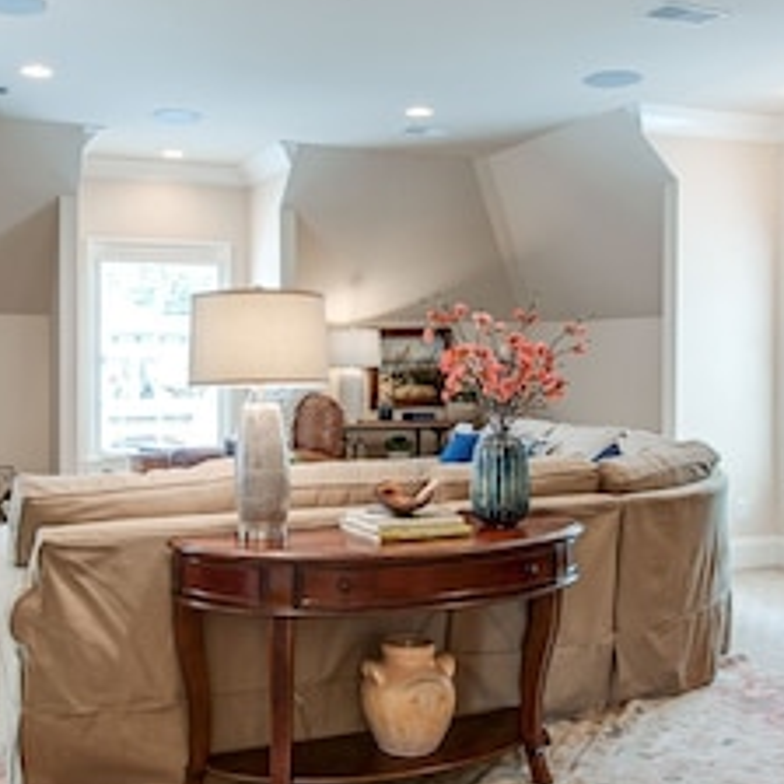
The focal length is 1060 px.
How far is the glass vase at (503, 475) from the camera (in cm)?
323.2
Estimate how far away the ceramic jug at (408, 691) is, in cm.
298.2
